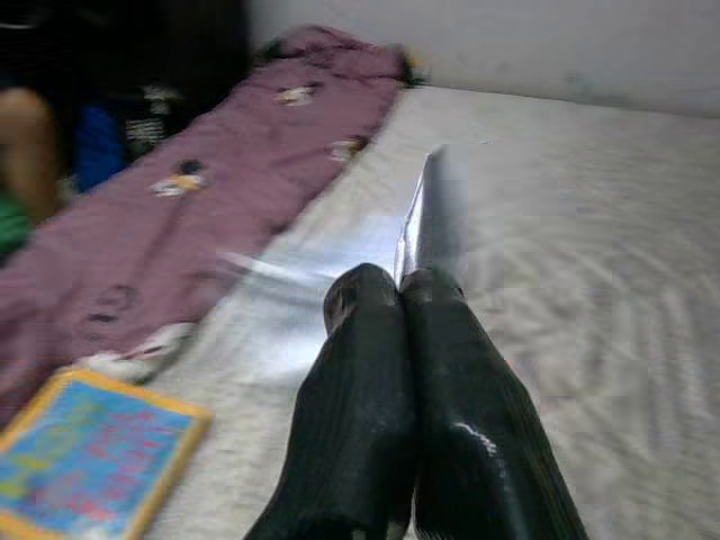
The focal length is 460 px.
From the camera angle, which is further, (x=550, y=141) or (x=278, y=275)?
(x=550, y=141)

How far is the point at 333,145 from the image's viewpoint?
0.934 meters

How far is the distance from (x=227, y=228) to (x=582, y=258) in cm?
54.6

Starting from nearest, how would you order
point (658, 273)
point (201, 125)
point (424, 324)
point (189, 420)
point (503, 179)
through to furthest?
point (424, 324) < point (189, 420) < point (658, 273) < point (503, 179) < point (201, 125)

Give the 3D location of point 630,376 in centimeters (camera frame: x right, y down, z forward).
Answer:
(31.1, 12.5, 52.3)

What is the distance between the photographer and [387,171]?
90.8 cm

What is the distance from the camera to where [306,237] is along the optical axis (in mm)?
745

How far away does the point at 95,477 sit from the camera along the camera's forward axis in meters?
0.438

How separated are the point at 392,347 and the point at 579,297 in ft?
2.074

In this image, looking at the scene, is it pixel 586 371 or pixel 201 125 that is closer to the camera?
pixel 586 371

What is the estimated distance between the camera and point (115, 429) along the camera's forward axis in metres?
0.473

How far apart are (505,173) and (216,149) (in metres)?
0.589

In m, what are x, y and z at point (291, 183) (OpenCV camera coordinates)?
(-0.121, -0.150, 0.828)

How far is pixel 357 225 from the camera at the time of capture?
0.767 m

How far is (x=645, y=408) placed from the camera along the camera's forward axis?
0.490 metres

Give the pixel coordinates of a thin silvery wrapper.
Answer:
[431, 214]

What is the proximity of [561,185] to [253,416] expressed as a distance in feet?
2.283

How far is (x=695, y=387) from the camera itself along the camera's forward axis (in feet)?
1.677
